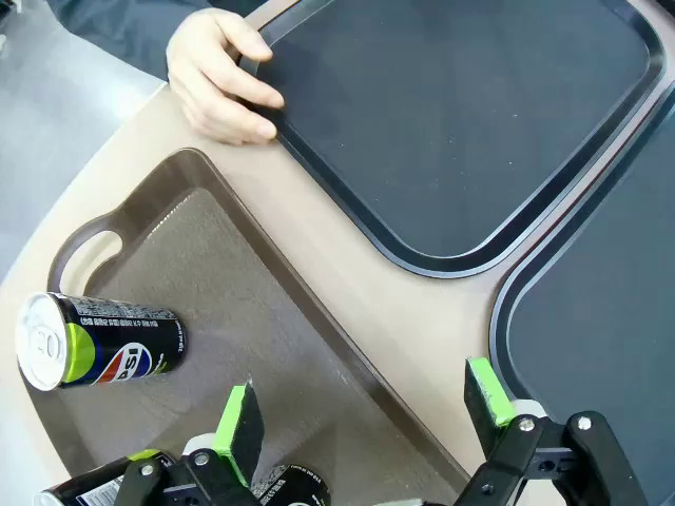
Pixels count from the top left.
pixel (641, 304) depth estimate (cm): 21
how much farther pixel (507, 157) is than pixel (490, 433) (cm): 14
pixel (249, 49) camera depth (cm): 24
pixel (274, 263) depth (cm): 25
pixel (483, 190) depth (cm): 24
Euclidean distance pixel (490, 433) to pixel (249, 49) (cm): 27
